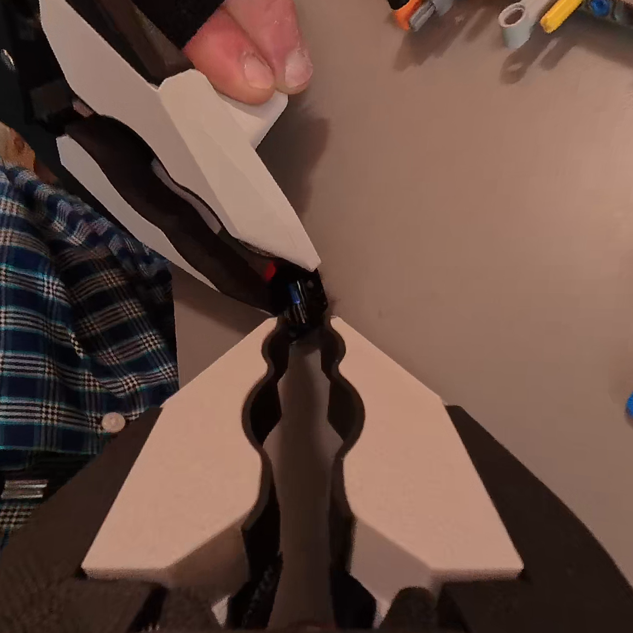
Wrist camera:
Out of the spot at pixel (206, 471) and the spot at pixel (581, 138), closest to the camera is the spot at pixel (206, 471).
Out of the spot at pixel (563, 581) and the spot at pixel (445, 157), closest to the camera is the spot at pixel (563, 581).
Out of the spot at pixel (373, 385) and the spot at pixel (514, 65), closest to the camera is the spot at pixel (373, 385).
distance from the spot at pixel (373, 385) to the spot at pixel (445, 157) is roughly 8.8 centimetres
From where the picture was taken, the spot at pixel (66, 417) is about 18.3 centimetres away.
